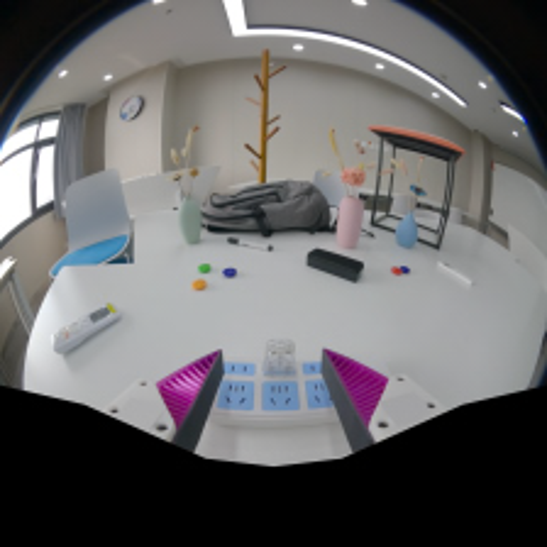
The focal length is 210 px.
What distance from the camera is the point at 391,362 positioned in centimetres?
25.4

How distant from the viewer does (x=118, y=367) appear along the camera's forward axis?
0.221 meters

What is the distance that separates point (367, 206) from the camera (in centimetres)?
239.1

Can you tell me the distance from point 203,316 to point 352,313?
258 mm

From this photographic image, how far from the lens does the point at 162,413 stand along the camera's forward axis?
0.067 meters

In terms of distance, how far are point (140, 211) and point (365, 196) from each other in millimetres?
2383

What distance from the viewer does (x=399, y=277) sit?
47.9 centimetres

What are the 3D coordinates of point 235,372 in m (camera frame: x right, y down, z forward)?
(-0.042, 0.110, 0.216)

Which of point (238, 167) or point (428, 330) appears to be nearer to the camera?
point (428, 330)

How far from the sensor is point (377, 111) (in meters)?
2.027

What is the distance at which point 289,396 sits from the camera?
189 mm

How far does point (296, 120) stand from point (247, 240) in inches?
93.06

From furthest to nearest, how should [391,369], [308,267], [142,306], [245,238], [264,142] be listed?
[264,142] > [245,238] > [308,267] > [142,306] > [391,369]

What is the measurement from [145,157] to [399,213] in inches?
122.61

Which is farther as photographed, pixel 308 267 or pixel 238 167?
pixel 238 167

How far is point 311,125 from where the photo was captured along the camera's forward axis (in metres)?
2.195

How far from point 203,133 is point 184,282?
2.537 m

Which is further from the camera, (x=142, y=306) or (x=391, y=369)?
(x=142, y=306)

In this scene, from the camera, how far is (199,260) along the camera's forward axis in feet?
1.758

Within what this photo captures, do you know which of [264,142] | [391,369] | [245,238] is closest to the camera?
[391,369]

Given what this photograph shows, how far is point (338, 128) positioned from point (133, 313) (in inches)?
114.83

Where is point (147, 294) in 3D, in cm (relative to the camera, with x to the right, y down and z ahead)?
(-26.1, 4.4, 38.6)

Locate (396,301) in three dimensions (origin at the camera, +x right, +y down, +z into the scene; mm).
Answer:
(253, 59, 385)
